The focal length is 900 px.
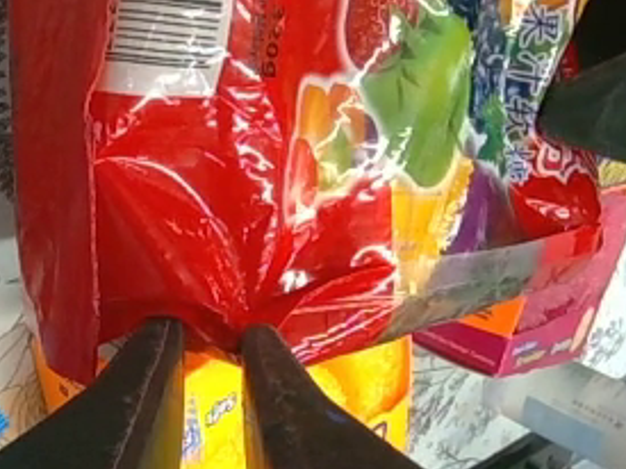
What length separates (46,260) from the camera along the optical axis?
5.76 inches

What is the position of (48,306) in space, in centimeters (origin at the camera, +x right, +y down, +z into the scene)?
(-4.5, 1.2, 14.8)

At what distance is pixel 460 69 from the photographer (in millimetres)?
186

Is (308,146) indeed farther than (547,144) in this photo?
No

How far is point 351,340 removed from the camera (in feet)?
0.570

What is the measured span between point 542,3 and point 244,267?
99mm

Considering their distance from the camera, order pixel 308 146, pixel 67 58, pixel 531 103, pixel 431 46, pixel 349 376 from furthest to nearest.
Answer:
pixel 349 376, pixel 531 103, pixel 431 46, pixel 308 146, pixel 67 58

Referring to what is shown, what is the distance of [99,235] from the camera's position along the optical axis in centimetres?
13.8

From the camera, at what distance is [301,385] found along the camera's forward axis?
0.360ft

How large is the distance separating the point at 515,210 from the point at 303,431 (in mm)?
130

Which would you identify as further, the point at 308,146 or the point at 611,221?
the point at 611,221

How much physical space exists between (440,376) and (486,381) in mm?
55

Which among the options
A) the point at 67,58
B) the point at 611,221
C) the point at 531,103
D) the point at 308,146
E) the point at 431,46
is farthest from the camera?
the point at 611,221

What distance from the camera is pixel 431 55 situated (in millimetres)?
178

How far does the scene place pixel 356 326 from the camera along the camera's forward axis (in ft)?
0.567

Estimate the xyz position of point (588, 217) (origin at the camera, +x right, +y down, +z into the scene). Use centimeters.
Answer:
(6.9, -0.4, 23.3)

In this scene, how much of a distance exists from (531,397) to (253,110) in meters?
0.343

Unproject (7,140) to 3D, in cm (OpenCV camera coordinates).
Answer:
(-6.4, -2.0, 18.3)

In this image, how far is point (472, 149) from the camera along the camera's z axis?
19.5cm

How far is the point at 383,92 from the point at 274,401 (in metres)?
0.081

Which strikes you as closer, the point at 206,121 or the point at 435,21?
the point at 206,121

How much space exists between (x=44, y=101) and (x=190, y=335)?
0.147 ft

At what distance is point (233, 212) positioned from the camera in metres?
0.147
